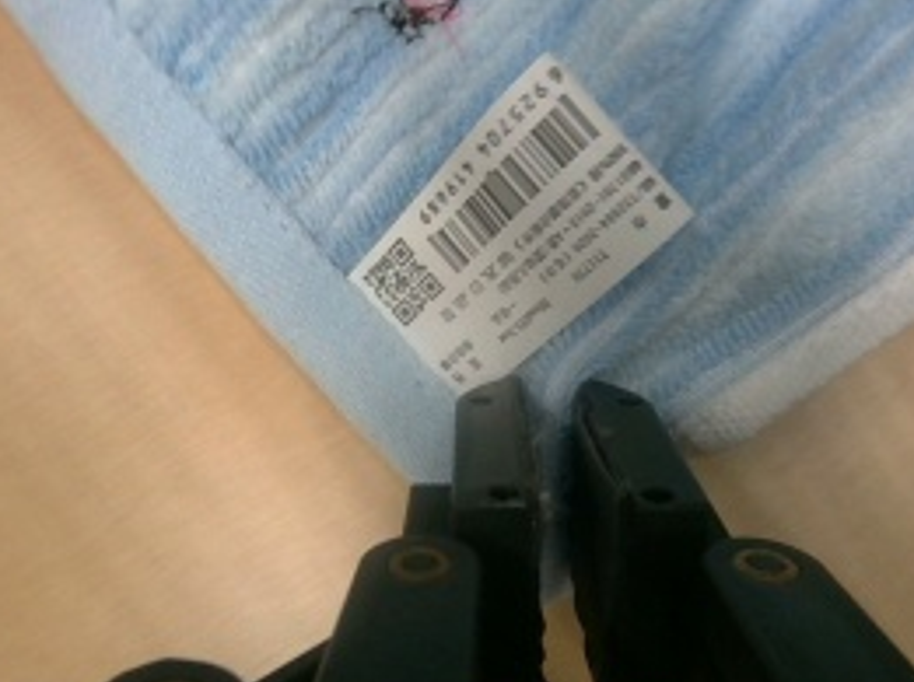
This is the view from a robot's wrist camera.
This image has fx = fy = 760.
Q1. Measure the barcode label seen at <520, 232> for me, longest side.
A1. 3.8 cm

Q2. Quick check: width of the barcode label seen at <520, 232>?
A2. 2.6 cm

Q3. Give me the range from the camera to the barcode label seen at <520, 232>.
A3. 9.8 cm

